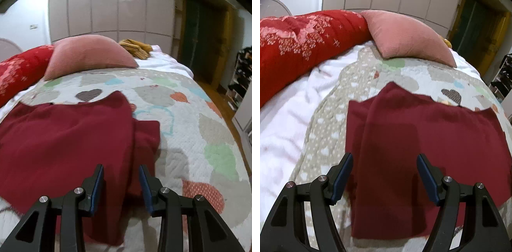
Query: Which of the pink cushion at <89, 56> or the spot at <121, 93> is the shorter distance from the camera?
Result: spot at <121, 93>
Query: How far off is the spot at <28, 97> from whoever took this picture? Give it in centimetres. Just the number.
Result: 33.5
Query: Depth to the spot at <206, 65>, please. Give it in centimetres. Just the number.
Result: 201.4
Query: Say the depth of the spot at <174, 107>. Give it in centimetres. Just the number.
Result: 28.4
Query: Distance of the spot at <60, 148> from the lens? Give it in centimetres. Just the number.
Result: 15.5
